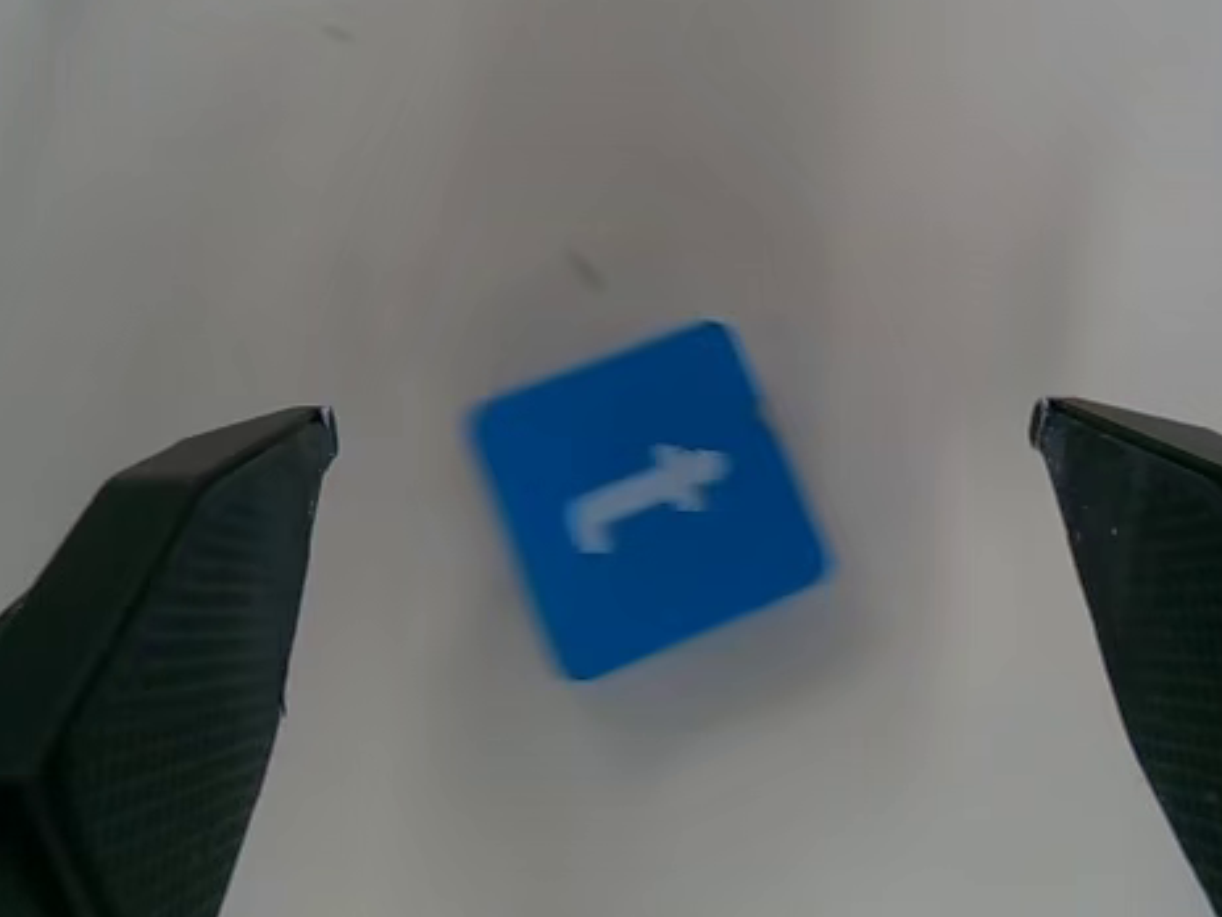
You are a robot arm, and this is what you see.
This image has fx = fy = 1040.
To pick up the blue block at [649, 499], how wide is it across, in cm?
about 3.2 centimetres
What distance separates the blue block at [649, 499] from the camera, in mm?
about 115 millimetres
